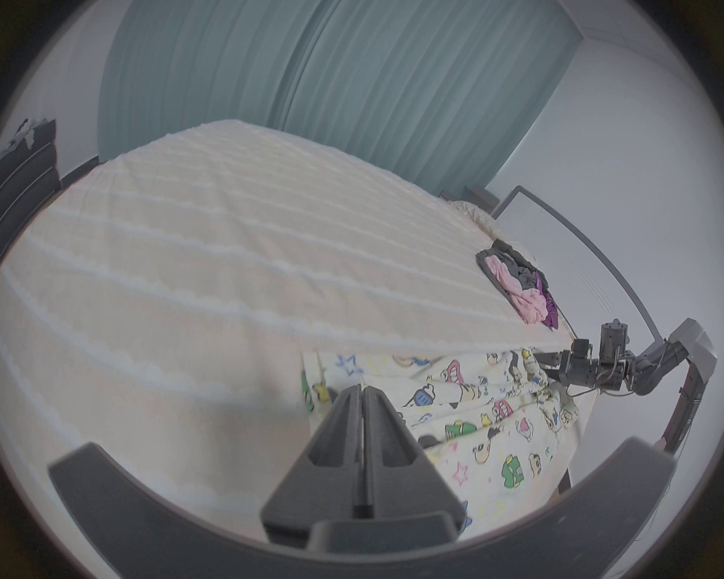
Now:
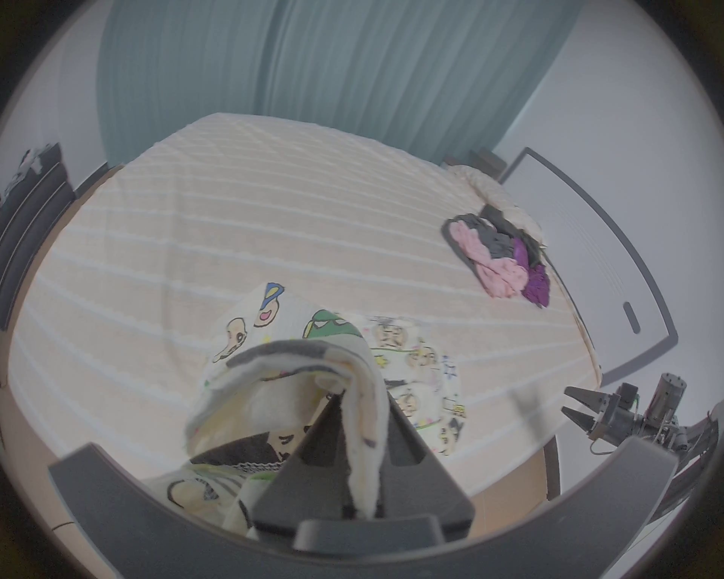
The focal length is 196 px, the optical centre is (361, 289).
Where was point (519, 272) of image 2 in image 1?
[542, 300]
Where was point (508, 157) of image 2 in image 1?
[500, 194]
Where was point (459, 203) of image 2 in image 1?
[475, 238]
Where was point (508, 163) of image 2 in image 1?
[501, 199]
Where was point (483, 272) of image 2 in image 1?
[518, 302]
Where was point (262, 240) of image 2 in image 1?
[357, 266]
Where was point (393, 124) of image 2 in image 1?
[402, 157]
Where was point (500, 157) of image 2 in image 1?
[493, 194]
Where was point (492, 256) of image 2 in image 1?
[522, 287]
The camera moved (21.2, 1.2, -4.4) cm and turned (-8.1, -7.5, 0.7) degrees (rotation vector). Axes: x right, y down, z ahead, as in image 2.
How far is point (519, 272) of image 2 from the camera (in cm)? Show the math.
In image 1: (542, 300)
Lens distortion: too large to triangulate
Depth ≈ 47.5 cm
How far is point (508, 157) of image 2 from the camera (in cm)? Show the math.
In image 1: (500, 194)
Lens distortion: too large to triangulate
Depth ≈ 110.4 cm
